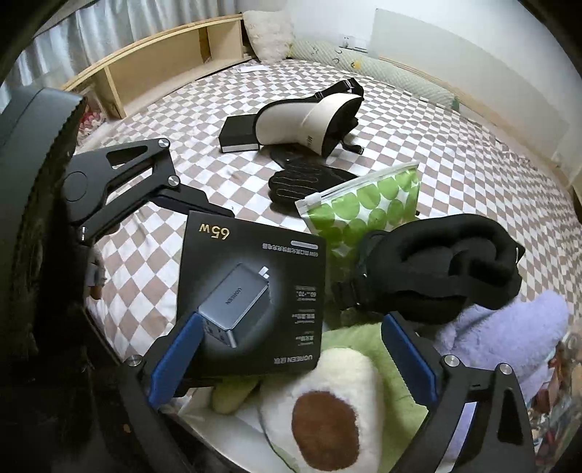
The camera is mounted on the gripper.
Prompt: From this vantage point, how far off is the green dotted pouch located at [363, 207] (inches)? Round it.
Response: around 7 inches

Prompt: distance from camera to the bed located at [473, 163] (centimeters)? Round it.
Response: around 48 centimeters

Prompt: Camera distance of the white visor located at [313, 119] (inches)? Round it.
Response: around 14 inches

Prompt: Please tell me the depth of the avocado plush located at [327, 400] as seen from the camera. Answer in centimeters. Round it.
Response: around 12 centimeters

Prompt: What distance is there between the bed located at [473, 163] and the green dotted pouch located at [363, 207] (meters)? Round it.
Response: around 0.62 meters

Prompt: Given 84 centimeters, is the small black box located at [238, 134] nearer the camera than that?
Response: yes

